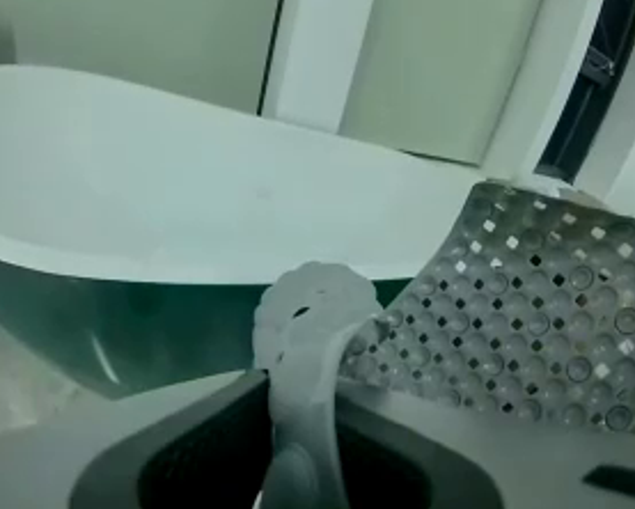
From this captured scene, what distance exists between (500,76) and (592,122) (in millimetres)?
1027

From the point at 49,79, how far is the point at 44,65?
324mm

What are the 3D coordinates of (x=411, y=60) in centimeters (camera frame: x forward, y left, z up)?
(112.9, -35.8, 69.3)

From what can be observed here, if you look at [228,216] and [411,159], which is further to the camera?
[411,159]

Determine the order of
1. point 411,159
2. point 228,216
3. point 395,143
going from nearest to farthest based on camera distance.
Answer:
point 228,216
point 411,159
point 395,143

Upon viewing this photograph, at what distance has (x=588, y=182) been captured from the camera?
1.881 m

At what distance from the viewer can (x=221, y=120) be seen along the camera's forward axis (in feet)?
2.881

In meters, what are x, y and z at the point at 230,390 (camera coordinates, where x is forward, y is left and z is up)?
(0.095, 0.024, -0.039)

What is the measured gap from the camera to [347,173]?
1065 mm

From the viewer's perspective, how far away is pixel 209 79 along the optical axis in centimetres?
98.8

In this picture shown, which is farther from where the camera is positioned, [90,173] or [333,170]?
[333,170]

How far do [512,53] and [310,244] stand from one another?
3.838 feet

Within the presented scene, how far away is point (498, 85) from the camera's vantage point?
130.9 centimetres

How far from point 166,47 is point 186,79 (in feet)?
0.402

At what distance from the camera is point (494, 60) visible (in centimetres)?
122.5

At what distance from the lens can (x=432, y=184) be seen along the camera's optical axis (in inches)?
42.13

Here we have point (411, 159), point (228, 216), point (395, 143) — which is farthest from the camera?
point (395, 143)

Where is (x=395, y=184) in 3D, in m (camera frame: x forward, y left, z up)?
(1.104, -0.256, 0.223)

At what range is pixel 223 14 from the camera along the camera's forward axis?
2.854 feet

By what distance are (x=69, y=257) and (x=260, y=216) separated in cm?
74.6

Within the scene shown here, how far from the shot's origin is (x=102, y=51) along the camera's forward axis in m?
0.818

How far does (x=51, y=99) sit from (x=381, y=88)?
41.52 inches
